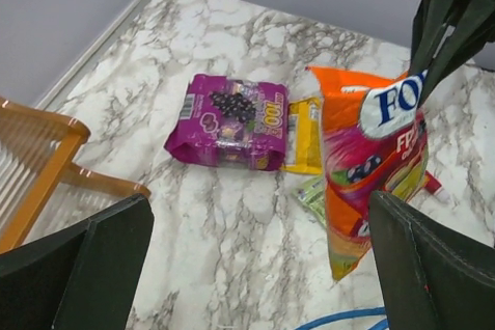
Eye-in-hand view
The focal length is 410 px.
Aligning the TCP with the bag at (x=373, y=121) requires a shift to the right.
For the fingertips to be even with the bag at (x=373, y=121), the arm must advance 81 mm.
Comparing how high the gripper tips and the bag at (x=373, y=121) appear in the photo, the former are lower.
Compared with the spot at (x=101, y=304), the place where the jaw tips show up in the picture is higher.
